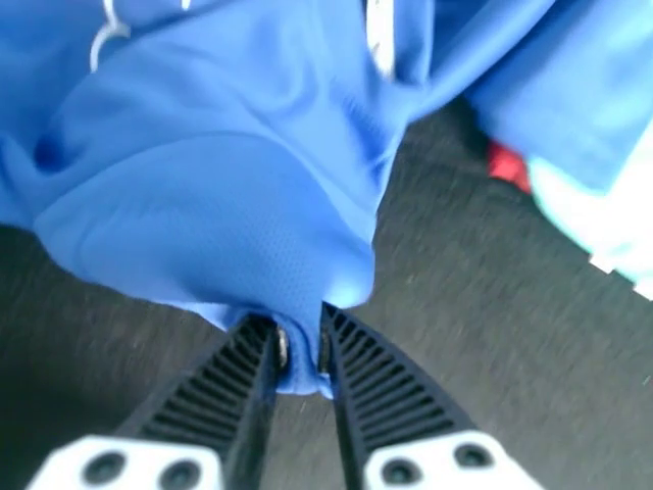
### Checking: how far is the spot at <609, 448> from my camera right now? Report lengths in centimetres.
24.5 cm.

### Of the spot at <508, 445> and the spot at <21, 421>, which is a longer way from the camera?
The spot at <508, 445>.

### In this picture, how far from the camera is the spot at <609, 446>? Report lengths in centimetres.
24.6 cm.

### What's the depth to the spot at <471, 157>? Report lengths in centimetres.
23.3 cm.

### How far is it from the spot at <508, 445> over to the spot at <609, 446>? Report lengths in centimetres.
6.0 cm.

